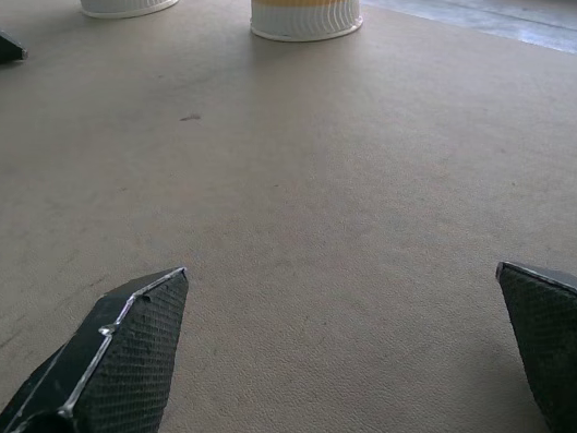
Less than 5.9 cm between the lens and pixel (x=479, y=289)?
No

whats closer to the camera pixel (x=516, y=93) or pixel (x=415, y=169)
Pixel (x=415, y=169)

Quick one: pixel (x=540, y=293) nearer the lens than pixel (x=425, y=93)?
Yes

Is pixel (x=365, y=316) or is pixel (x=59, y=71) the farther one from the camera?
Pixel (x=59, y=71)

Work out how far pixel (x=425, y=93) is from pixel (x=479, y=289). Use cm. No need to be exact.
Roughly 11 cm

